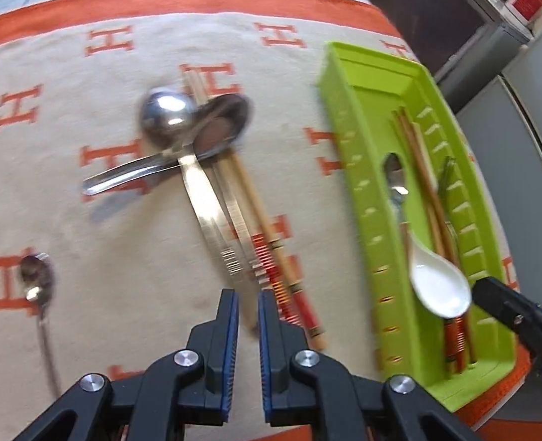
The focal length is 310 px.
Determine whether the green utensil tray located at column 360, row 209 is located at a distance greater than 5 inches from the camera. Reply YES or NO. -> YES
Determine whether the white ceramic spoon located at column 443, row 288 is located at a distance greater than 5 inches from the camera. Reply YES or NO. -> YES
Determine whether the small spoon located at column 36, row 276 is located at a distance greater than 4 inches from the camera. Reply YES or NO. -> YES
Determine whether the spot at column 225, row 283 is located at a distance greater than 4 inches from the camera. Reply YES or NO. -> YES
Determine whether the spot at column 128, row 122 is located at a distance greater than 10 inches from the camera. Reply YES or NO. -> NO
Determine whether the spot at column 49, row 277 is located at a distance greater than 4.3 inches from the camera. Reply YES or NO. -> YES
